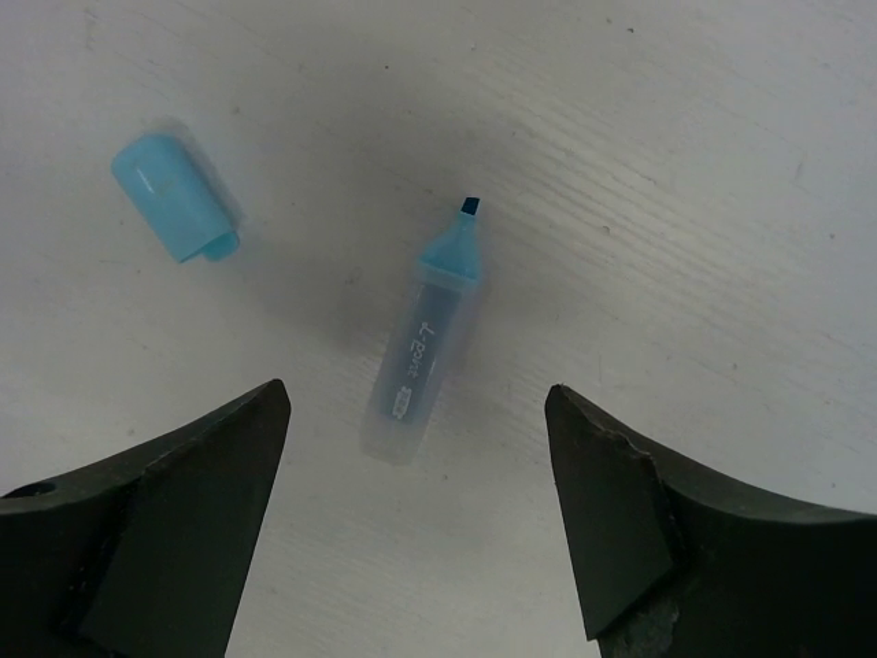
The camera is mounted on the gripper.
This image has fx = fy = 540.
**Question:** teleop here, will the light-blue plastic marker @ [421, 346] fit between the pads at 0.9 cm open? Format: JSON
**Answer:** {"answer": false}

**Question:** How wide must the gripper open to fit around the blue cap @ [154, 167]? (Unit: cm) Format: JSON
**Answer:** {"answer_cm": 2.4}

